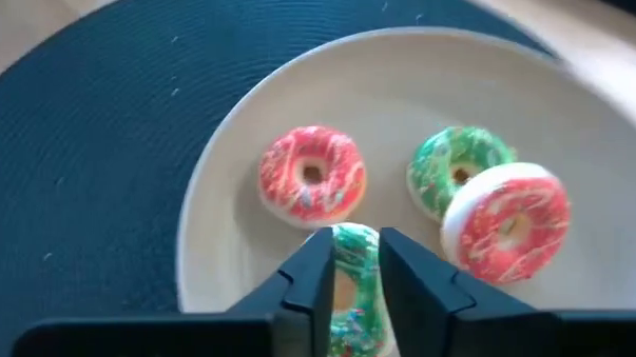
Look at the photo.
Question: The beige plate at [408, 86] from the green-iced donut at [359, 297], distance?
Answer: 4.7 inches.

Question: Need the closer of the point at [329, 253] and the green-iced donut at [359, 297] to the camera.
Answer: The point at [329, 253].

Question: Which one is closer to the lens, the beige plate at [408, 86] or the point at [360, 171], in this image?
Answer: The point at [360, 171].

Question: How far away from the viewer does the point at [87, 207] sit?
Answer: 7.0 inches.

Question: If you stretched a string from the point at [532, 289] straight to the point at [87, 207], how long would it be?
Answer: 8.5 inches.

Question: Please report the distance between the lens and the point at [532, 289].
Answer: 5.5 inches.

